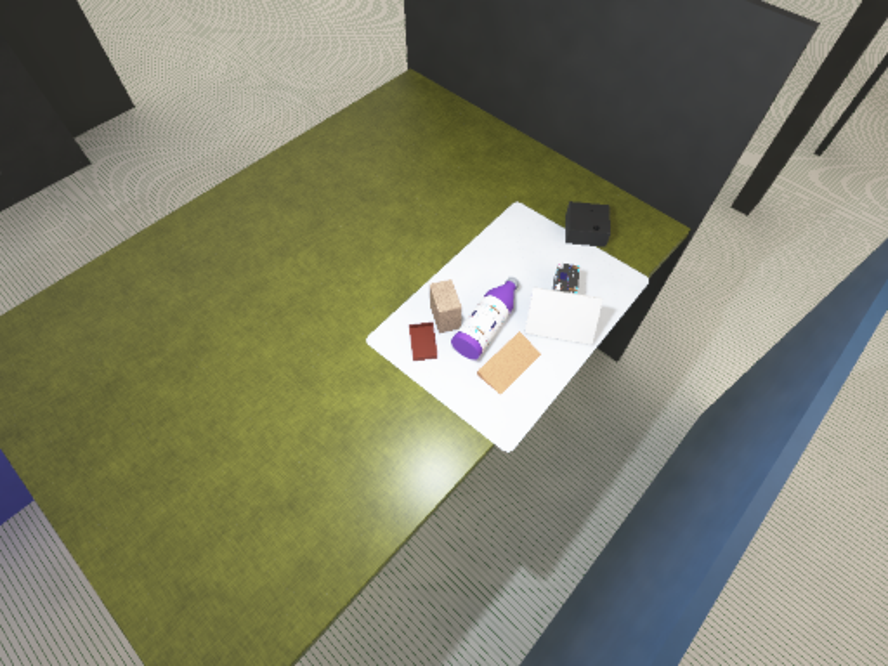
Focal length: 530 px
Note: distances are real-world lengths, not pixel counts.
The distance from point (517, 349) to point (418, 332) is 214 millimetres.
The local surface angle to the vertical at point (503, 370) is 71°.
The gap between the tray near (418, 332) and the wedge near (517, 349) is 88 millimetres.
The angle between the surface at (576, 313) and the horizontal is 49°.
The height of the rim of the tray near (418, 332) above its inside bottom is 13 millimetres.
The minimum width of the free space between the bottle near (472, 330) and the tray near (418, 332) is 31 millimetres.
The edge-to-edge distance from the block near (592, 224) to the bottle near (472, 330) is 195 millimetres.
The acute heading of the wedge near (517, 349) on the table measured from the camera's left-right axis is 46°.
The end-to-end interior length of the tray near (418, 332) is 80 millimetres.
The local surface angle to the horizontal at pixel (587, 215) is 0°.
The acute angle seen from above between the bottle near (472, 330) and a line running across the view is 57°.
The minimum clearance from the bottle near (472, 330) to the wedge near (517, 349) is 17 millimetres.
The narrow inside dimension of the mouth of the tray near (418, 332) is 49 millimetres.
